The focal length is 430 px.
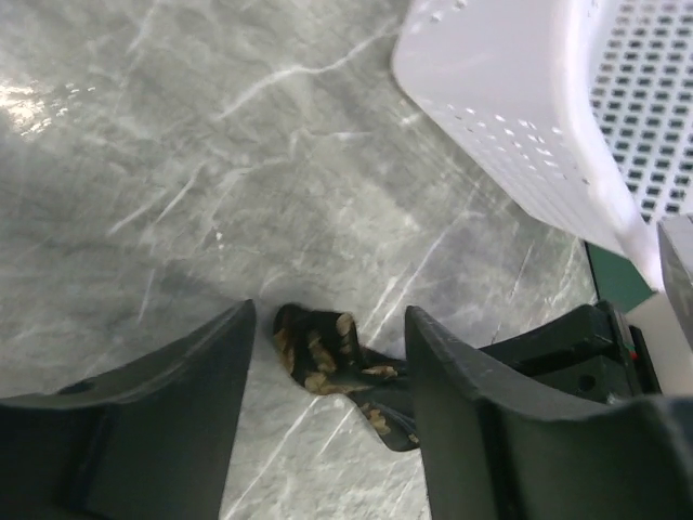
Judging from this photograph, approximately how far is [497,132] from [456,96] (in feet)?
0.079

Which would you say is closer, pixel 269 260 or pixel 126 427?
pixel 126 427

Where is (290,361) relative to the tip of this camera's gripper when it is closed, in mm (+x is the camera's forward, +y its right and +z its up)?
(39, -18, -26)

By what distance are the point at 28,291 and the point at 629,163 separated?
35.9cm

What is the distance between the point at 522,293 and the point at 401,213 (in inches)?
7.16

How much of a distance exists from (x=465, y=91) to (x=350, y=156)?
0.060 meters

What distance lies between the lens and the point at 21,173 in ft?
0.404

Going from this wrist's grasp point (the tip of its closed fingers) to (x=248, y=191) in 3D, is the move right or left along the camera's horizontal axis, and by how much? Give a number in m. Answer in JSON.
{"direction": "left", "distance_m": 0.034}

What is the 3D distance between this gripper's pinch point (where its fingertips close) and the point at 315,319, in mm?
37

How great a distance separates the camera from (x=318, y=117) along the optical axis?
0.188m

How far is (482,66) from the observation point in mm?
155

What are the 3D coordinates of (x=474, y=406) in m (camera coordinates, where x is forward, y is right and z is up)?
(0.067, 0.021, -0.023)

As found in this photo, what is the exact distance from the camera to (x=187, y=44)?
146 millimetres

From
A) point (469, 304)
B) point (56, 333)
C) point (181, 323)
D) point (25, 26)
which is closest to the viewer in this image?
point (25, 26)

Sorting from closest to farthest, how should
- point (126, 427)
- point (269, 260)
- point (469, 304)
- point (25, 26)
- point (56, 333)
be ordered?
point (126, 427), point (25, 26), point (56, 333), point (269, 260), point (469, 304)

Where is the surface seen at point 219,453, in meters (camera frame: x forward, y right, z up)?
(0.110, -0.033, -0.050)

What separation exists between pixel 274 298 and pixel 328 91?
0.314 ft

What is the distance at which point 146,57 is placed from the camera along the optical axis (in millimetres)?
138

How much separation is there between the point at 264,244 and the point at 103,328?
0.069 metres

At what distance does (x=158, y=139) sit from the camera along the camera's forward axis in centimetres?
14.6

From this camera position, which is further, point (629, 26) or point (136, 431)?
point (629, 26)

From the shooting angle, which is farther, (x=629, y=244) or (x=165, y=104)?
(x=629, y=244)

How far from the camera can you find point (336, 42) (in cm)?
18.6

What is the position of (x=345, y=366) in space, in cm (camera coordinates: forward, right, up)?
(18.6, 0.0, -4.5)

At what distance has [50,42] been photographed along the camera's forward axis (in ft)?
0.398

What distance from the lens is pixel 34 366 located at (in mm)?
135

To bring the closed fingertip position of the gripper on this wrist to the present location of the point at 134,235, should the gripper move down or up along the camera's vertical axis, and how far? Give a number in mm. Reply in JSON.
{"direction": "up", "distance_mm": 27}
